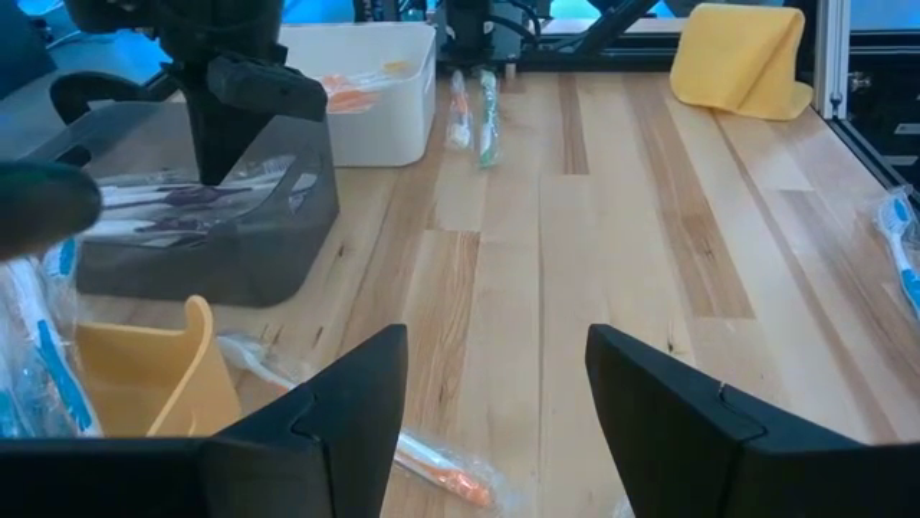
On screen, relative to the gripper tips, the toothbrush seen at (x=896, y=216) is higher.
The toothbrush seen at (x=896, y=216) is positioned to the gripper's right.
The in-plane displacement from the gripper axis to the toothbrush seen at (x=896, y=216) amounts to 29.0 centimetres to the right and 2.3 centimetres down.
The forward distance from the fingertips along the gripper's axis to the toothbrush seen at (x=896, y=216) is 21.6 centimetres.
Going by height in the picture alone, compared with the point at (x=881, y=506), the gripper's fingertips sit higher.
